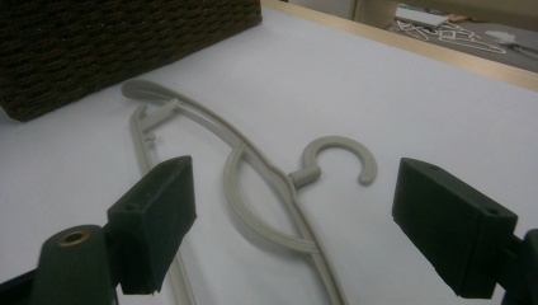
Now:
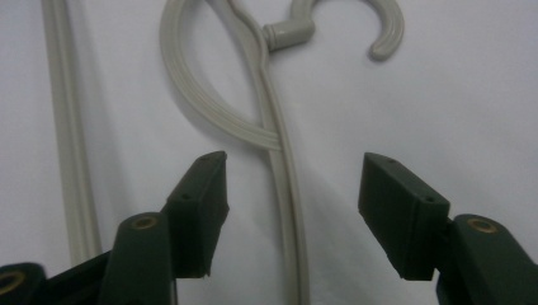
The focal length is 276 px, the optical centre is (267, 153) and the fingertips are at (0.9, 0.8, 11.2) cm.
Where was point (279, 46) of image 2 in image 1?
[300, 184]
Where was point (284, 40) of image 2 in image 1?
[303, 180]
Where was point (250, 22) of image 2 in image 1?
[280, 172]
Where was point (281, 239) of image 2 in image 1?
out of view
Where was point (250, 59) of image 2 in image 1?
[285, 195]
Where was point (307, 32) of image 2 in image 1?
[316, 173]
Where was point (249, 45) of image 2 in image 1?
[282, 186]
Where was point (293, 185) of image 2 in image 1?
[334, 276]
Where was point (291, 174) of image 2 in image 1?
[331, 268]
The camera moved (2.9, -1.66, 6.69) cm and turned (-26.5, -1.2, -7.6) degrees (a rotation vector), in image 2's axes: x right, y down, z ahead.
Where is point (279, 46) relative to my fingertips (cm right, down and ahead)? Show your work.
Match in image 1: (300, 184)
Lens distortion: small
With the camera's turn undone = (300, 184) rotated by (26.5, 1.2, 7.6) degrees = (312, 57)
Disparity in x = 312 − 279 = 33 px
Pixels from centre = 312 − 267 = 45 px
Depth = (focal length × move right − pixels from centre × move ahead) ÷ disparity = (276 × 2.9 − 45 × 6.69) ÷ 33 = (800.4 − 301.05) ÷ 33 = 499.35 ÷ 33 = 15.1 cm
Right of the camera = (x − centre x) × depth ÷ focal length = (279 − 267) × 15.1 ÷ 276 = 0.7 cm
Down from the camera = (y − centre y) × depth ÷ focal length = (46 − 153) × 15.1 ÷ 276 = -5.9 cm
From the fingertips = (right, down, depth) − fingertips = (0.7, -5.9, 15.1) − (0.9, 0.8, 11.2) = (-0.2, -6.7, 3.9) cm
Is that point where the fingertips would close? no
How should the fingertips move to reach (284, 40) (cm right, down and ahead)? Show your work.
Match in image 1: (303, 180)
Lens distortion: small
With the camera's turn undone = (303, 180) rotated by (26.5, 1.2, 7.6) degrees = (316, 53)
Disparity in x = 316 − 284 = 32 px
Pixels from centre = 316 − 267 = 49 px
Depth = (focal length × move right − pixels from centre × move ahead) ÷ disparity = (276 × 2.9 − 49 × 6.69) ÷ 32 = (800.4 − 327.81) ÷ 32 = 472.59 ÷ 32 = 14.8 cm
Right of the camera = (x − centre x) × depth ÷ focal length = (284 − 267) × 14.8 ÷ 276 = 0.9 cm
Down from the camera = (y − centre y) × depth ÷ focal length = (40 − 153) × 14.8 ÷ 276 = -6.1 cm
From the fingertips = (right, down, depth) − fingertips = (0.9, -6.1, 14.8) − (0.9, 0.8, 11.2) = (0.0, -6.9, 3.6) cm
Is that point where the fingertips would close? no
